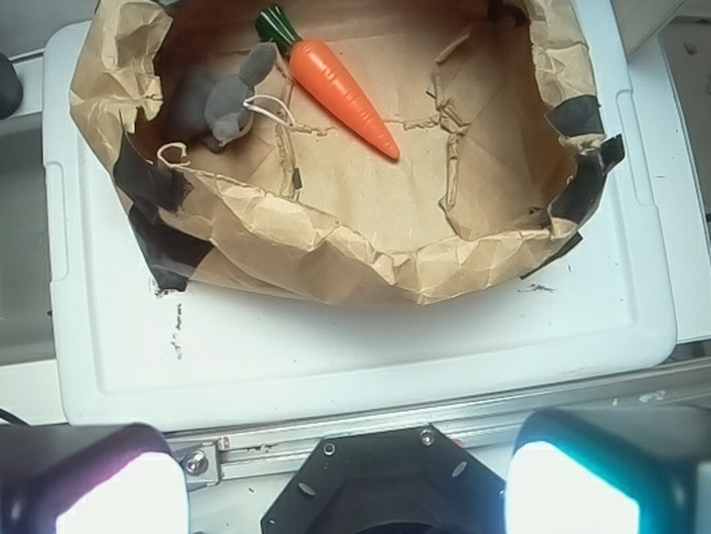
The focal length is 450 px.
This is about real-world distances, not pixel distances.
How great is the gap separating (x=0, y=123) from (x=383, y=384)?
0.37m

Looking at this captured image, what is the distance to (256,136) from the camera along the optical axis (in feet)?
0.99

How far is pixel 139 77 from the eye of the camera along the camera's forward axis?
0.21 meters

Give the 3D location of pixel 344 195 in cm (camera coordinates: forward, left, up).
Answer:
(30.1, 0.7, 4.8)

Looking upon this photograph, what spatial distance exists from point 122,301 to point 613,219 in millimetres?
341

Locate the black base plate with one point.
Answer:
(382, 518)

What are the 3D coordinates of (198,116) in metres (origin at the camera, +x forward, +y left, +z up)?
(0.279, 0.099, 0.096)

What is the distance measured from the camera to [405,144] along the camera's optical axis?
30.6 centimetres

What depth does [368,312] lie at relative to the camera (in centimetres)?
29.2

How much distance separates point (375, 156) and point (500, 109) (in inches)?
3.53

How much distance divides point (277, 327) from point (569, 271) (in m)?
0.20

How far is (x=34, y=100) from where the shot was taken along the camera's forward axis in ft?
1.09

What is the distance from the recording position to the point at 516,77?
0.30 meters

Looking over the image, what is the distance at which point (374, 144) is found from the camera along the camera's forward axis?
302 millimetres

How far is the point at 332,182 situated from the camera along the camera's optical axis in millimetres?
302
